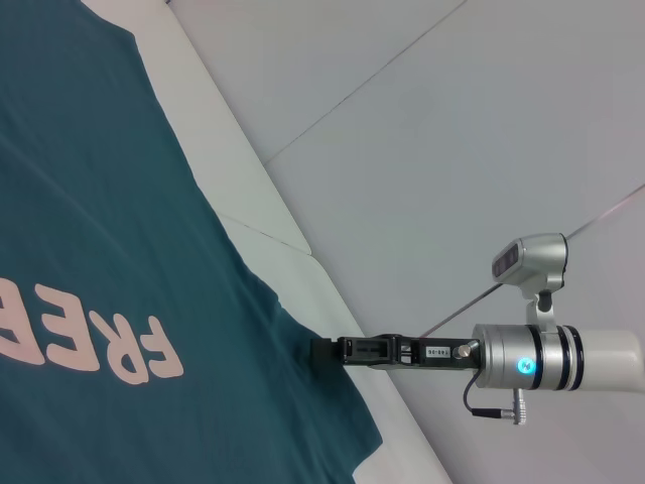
Of the spot at pixel [127, 157] and the spot at pixel [175, 347], the one sitting further away is the spot at pixel [127, 157].
A string stretched from the spot at pixel [175, 347] to the spot at pixel [127, 157] would measure 21 centimetres.
Relative to the camera, the spot at pixel [442, 286] sits at a depth of 88 centimetres.
Comparing how far the spot at pixel [400, 94] and the spot at pixel [81, 107] are from the camera, the farther is the spot at pixel [400, 94].
The 3D distance between the spot at pixel [400, 94] and the spot at pixel [81, 107] comes to 54 centimetres.
The photo places the spot at pixel [409, 199] at a depth of 92 centimetres.
